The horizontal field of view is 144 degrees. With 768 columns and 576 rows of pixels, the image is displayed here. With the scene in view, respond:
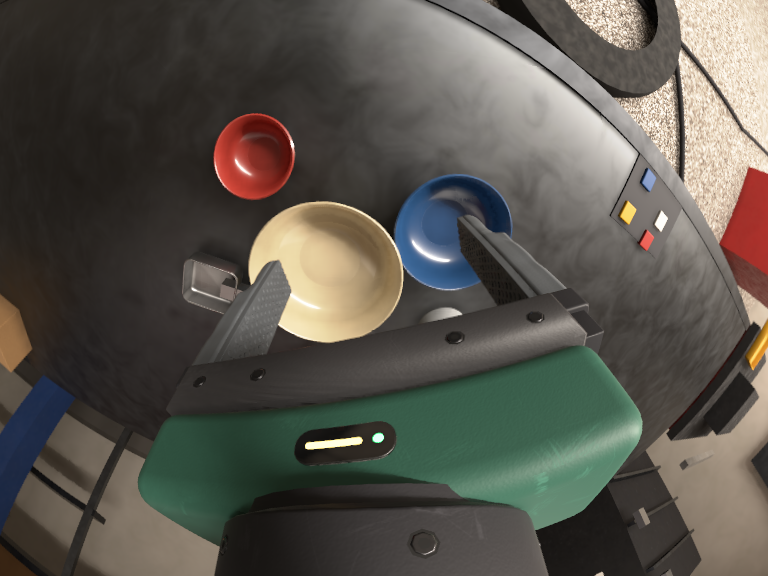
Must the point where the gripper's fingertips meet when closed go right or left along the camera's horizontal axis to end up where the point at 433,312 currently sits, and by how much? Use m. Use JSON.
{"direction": "right", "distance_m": 0.068}

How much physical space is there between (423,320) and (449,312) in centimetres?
3.3

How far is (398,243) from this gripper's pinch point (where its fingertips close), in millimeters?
102

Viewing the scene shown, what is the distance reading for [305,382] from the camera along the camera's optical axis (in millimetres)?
67

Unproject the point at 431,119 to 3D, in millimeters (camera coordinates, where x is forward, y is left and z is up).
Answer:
(265, -46, 165)

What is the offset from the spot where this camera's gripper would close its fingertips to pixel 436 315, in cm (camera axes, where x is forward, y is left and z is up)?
(17.1, -7.0, -5.2)

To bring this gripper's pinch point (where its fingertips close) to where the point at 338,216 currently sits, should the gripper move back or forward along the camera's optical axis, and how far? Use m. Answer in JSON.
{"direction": "forward", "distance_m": 0.110}

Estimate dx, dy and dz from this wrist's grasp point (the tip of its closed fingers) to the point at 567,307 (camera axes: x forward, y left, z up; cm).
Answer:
(-10.4, -6.4, -2.6)

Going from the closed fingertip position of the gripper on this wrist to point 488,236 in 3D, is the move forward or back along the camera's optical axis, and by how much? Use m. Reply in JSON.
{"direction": "back", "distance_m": 0.046}

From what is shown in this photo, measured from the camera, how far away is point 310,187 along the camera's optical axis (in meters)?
0.293

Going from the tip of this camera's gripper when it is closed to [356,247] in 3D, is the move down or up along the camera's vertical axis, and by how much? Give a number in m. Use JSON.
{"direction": "up", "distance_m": 0.023}

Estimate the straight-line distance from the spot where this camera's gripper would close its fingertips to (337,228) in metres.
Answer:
0.135

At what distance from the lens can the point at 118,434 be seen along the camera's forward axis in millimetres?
1772

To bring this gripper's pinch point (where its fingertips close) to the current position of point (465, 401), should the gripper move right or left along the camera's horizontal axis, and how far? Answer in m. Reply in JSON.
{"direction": "right", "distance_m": 0.023}

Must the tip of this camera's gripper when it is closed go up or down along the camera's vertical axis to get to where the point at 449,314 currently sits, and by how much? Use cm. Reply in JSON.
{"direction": "down", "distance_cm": 5.1}

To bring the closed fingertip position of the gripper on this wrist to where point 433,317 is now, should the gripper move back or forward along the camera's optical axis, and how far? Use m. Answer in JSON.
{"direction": "forward", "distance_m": 0.170}

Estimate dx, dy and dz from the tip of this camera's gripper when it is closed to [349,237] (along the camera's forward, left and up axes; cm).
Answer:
(13.0, 2.8, 3.3)

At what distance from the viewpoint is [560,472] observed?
0.120 ft
